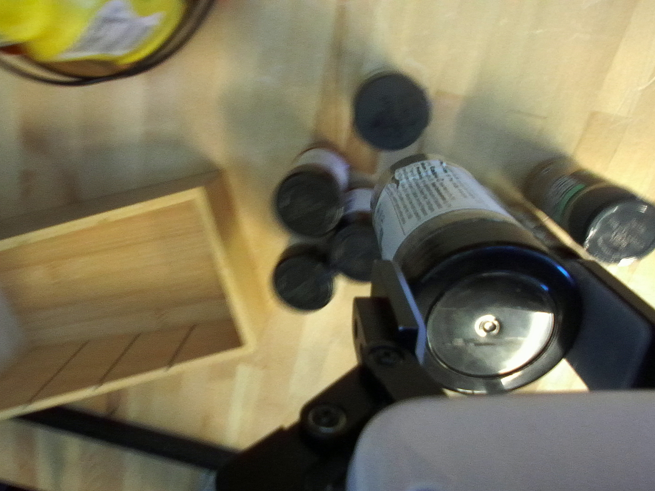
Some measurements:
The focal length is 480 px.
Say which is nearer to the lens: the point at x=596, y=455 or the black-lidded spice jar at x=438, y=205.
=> the point at x=596, y=455
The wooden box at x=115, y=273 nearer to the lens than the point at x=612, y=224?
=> no
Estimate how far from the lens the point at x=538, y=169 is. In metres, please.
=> approximately 0.380m
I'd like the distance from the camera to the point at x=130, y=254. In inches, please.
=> approximately 17.0in
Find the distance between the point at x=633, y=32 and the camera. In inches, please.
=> approximately 13.6in
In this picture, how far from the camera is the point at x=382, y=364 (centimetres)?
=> approximately 11.0cm
